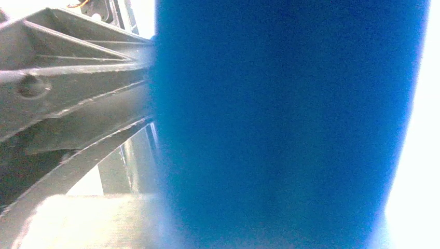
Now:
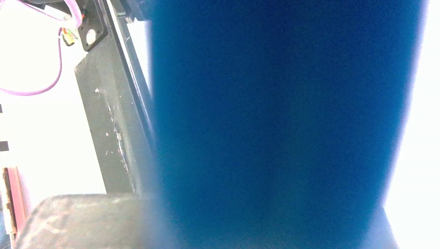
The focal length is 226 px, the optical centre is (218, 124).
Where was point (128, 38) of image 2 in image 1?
[134, 27]
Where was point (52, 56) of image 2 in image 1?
hidden
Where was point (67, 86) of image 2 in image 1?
hidden
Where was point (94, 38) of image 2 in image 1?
[98, 23]
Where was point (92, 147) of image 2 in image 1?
hidden
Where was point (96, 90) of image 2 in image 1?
hidden
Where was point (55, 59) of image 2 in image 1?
hidden
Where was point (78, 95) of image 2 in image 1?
hidden
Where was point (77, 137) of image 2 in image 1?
hidden
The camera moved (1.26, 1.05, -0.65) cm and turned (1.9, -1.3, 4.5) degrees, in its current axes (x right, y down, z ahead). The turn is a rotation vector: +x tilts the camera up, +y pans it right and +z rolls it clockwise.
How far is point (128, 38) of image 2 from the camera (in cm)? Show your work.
Same point in image 1: (134, 27)
Lens distortion: small
Without the rotation = (134, 27) rotated by (-1.9, 1.3, -4.5) degrees = (134, 43)
Shift in x = 134 - 128 = 6 px, too small to triangulate
Depth ≈ 38.9 cm
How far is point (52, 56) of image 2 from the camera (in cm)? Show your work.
Same point in image 1: hidden, so can't triangulate
Depth ≈ 51.7 cm
